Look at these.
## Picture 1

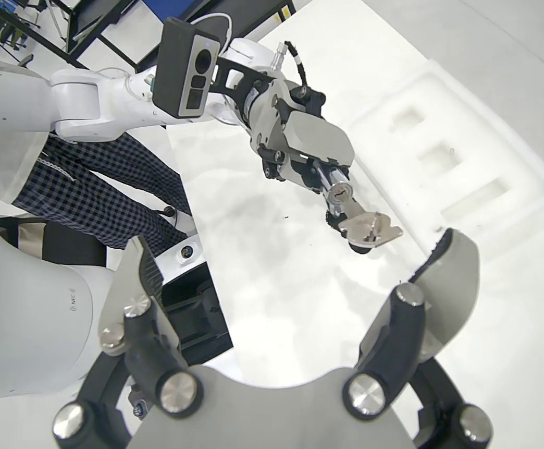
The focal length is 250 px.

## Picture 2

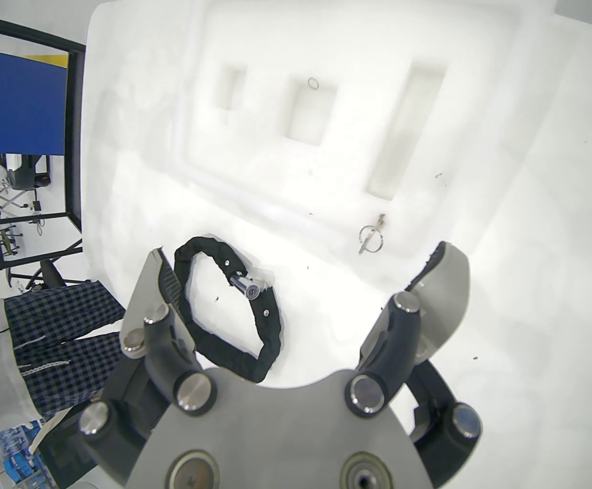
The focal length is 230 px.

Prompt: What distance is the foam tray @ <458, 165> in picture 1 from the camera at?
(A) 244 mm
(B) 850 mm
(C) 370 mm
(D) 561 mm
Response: (C) 370 mm

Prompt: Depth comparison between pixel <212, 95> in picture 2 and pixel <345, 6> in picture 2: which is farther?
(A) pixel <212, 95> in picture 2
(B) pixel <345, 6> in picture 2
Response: (A) pixel <212, 95> in picture 2

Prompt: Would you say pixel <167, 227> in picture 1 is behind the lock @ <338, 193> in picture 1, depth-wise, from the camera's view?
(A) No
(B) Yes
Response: (B) Yes

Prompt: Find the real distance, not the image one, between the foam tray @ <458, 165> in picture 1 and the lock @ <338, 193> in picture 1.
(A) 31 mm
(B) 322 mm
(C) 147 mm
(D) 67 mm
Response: (B) 322 mm

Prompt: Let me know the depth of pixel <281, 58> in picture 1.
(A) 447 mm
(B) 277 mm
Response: (B) 277 mm

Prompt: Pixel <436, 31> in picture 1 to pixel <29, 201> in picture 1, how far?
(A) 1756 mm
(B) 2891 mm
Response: (A) 1756 mm

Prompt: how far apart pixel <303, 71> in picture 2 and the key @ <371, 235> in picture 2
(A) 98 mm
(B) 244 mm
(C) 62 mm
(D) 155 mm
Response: (D) 155 mm

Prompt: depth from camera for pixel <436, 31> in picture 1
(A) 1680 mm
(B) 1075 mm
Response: (B) 1075 mm

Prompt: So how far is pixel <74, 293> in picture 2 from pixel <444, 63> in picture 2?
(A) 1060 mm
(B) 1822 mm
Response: (A) 1060 mm

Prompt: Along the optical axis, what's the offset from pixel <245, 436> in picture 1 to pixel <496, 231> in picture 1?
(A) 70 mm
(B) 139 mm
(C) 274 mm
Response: (C) 274 mm

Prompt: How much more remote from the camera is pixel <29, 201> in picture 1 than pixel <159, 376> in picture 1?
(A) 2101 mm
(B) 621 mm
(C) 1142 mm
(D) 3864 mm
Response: (B) 621 mm

